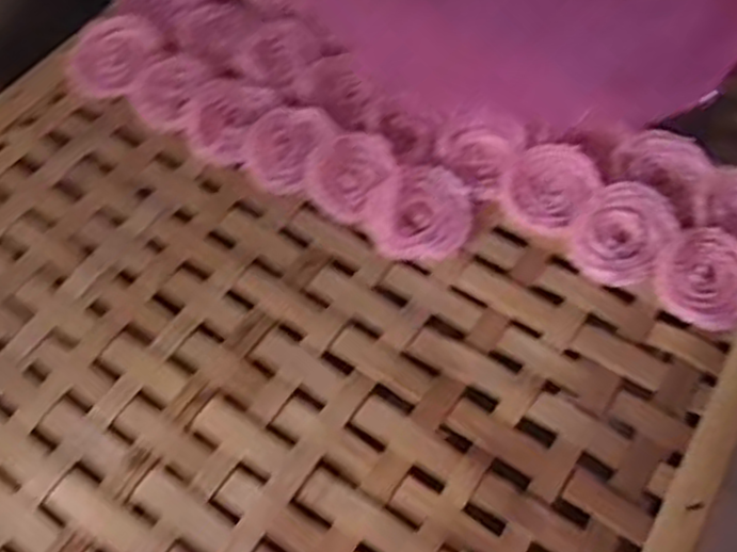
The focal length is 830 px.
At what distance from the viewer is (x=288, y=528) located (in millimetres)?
519

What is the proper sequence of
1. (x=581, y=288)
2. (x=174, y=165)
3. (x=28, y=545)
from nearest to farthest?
(x=28, y=545) → (x=581, y=288) → (x=174, y=165)

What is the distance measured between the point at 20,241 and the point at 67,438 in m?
0.155

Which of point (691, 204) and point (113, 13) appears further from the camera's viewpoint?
point (113, 13)

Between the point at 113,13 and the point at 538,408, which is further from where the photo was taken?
the point at 113,13

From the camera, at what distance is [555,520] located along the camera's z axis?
50.8cm

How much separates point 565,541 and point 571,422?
0.073 meters

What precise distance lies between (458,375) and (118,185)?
29.3 centimetres

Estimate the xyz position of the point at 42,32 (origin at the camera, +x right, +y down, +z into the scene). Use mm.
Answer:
(-388, -292, 1001)

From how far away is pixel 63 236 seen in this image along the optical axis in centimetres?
61.5

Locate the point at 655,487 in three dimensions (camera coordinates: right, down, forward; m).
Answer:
(0.178, 0.130, 0.514)

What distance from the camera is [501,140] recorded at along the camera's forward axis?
2.071 ft

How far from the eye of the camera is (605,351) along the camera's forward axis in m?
0.556

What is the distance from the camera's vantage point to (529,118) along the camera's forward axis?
0.623 meters

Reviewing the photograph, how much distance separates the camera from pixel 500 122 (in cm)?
63.1

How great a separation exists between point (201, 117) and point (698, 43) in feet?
1.222

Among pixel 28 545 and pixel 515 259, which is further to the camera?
pixel 515 259

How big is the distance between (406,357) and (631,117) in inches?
9.33

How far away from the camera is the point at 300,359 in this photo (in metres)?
0.565

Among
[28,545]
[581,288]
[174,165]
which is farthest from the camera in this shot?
[174,165]

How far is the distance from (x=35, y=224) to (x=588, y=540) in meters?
0.439

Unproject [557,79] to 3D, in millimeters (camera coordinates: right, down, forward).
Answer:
(139, -144, 594)

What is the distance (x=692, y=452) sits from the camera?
51.9 centimetres
